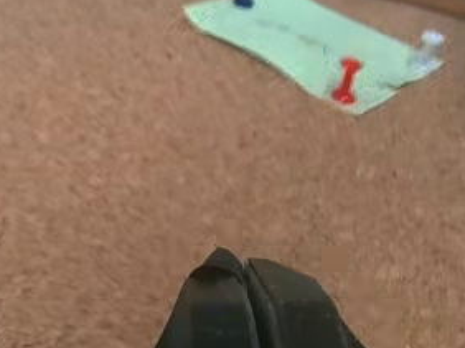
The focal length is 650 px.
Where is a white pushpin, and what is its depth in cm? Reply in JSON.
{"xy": [426, 58], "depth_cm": 21.1}
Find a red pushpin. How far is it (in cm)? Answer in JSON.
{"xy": [345, 96], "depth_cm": 19.5}
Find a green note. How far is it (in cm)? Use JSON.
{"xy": [291, 30], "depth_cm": 22.4}
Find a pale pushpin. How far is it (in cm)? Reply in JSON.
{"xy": [243, 0], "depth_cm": 23.3}
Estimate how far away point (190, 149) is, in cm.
17.3
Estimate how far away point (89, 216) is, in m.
0.15
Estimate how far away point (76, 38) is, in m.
0.21
